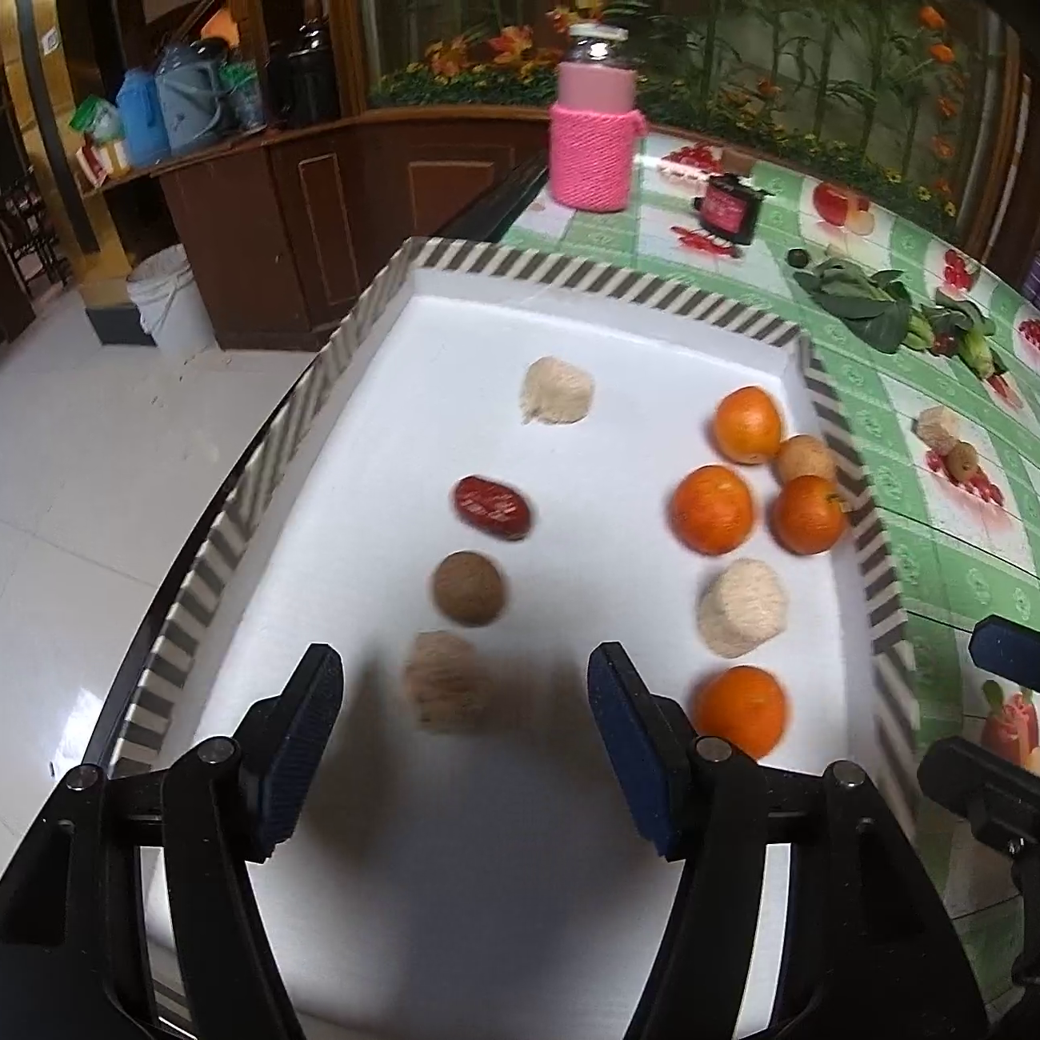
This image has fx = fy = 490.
Query: In image coordinates, must the brown round fruit at (467, 587) move up or down to reach the white tray at (455, 279)?
Result: Up
Query: Which 3D move takes the blurred pale chunk at (443, 680) to the white tray at (455, 279), stated as camera left/right, up/down and forward/back distances?
Result: 0.001 meters right; 0.172 meters up; 0.117 meters forward
Query: Quick one: the brown round fruit at (467, 587) wider than 0.04 meters?
Result: No
Query: Would a robot that picked up the red date at (491, 506) and carried it to the white tray at (455, 279) need to move it farther from the camera or closer to the camera?
Result: Farther
Query: Compared with the white tray at (455, 279), is the brown round fruit at (467, 587) closer to the camera or farther from it?
Result: Closer
Query: To get to the red date at (491, 506), what vertical direction in the photo does the white tray at (455, 279) need to move in?
Result: Down
